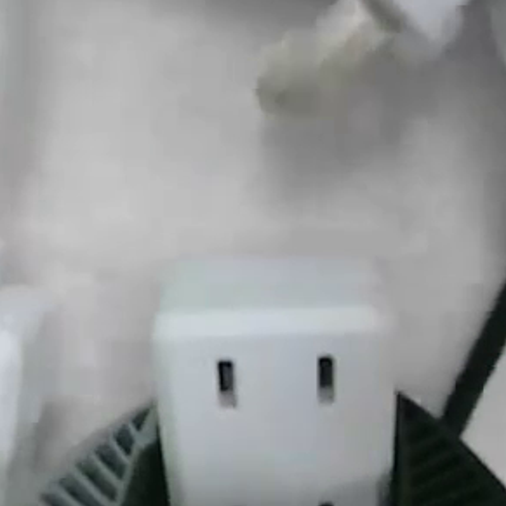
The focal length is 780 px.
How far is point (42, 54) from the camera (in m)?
0.111
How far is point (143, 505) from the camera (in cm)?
10.3
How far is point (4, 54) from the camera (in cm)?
11.1
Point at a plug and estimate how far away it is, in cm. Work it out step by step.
Location: (273, 374)
Opposite edges: (162, 443), (391, 432)
Span in the image = √((391 - 162)² + (443 - 432)²) = 229 px
Actual span ≈ 3.0 cm
Distance = focal length · actual span / span in the image = 780 · 3.0 / 229 = 10.2 cm
